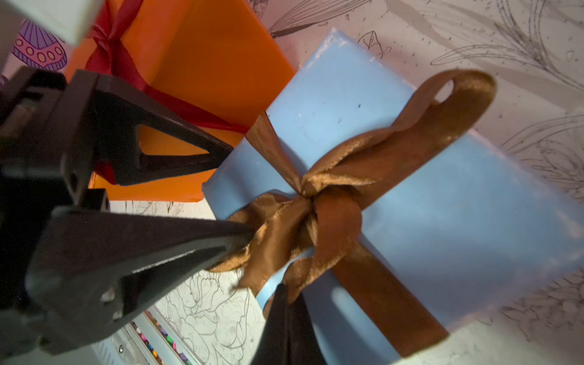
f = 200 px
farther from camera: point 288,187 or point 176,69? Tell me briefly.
It would be point 176,69.
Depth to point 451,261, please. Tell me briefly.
Close to 7.7 centimetres.
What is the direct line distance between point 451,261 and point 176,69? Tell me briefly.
Close to 17.5 centimetres.
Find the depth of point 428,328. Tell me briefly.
7.8 centimetres, roughly.
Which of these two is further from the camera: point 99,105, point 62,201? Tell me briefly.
Point 99,105 is further away.
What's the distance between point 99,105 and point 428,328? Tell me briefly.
~17.5 centimetres
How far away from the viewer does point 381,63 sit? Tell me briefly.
It's about 9.9 centimetres away.
